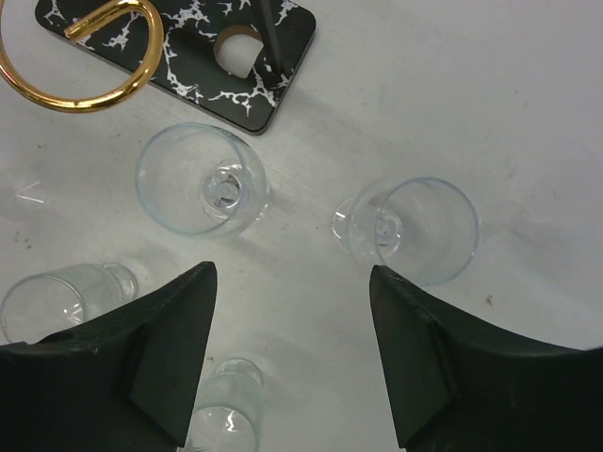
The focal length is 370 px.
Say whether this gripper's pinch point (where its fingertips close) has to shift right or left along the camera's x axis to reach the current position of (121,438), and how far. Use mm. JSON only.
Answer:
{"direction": "left", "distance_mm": 33}

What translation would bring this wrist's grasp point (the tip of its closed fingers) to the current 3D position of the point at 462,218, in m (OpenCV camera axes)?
(0.096, -0.022, 0.062)

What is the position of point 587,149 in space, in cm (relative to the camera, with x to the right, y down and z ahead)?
(31.9, -8.4, 40.6)

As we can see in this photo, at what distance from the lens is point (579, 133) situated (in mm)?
405

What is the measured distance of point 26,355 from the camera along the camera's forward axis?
45 mm

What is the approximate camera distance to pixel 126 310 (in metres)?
0.093

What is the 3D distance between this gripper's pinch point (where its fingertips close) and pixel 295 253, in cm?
25.4

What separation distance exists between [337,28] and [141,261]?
328mm

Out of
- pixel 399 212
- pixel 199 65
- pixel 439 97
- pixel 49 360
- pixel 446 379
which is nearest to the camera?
pixel 49 360

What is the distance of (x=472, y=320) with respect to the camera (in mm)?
88

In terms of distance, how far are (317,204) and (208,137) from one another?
206 millimetres

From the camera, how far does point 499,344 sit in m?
0.068

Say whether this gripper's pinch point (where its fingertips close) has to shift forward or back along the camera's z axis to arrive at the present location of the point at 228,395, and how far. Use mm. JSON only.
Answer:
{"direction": "forward", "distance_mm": 157}

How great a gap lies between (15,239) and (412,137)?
44.3 centimetres

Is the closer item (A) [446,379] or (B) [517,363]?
(B) [517,363]

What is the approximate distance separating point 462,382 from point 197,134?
0.185 metres

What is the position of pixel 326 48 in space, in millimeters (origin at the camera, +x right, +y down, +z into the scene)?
(29, -190, 397)

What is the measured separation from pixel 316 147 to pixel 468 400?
13.94 inches

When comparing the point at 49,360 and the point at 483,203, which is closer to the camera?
the point at 49,360

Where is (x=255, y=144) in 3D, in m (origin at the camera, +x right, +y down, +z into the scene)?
(-0.047, -0.086, 0.398)

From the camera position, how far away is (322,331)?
40.6 cm

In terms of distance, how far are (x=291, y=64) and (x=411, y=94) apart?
0.133 metres

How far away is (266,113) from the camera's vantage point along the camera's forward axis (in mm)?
380

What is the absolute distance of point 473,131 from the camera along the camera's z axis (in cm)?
40.3

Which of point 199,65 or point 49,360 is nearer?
point 49,360

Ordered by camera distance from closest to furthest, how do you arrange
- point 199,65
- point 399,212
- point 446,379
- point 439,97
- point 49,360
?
1. point 49,360
2. point 446,379
3. point 399,212
4. point 199,65
5. point 439,97

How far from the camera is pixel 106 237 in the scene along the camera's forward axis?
39.8cm
